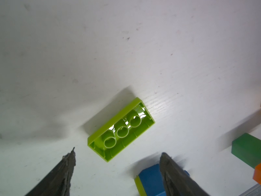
To aim straight at the lime green lego brick at column 121, row 129, how far up or down in the end effector's frame should the gripper travel? Answer in a sentence. -> Nudge it 0.006 meters up.
What is the projected distance from the fingertips to the lime green lego brick at column 121, row 129 along the approach direction? Tell me briefly. -> Something like 0.026 meters.
What lateral offset do the fingertips have to make up to be aligned with the lime green lego brick at column 121, row 129? Tell me briefly. -> 0.004 meters to the right, roughly.
